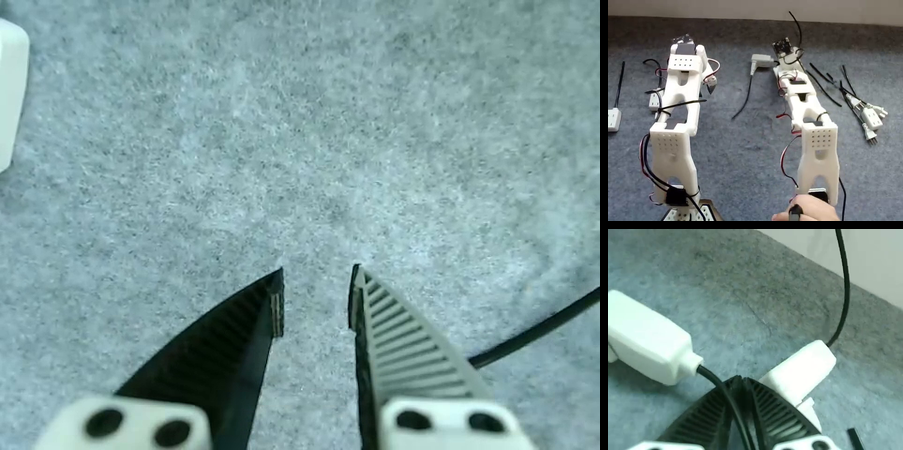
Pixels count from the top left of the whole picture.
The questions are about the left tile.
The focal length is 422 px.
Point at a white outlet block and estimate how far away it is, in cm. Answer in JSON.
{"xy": [5, 84], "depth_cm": 12.2}
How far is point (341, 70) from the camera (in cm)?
13.0
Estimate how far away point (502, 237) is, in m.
0.15
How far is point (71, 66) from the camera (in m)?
0.13
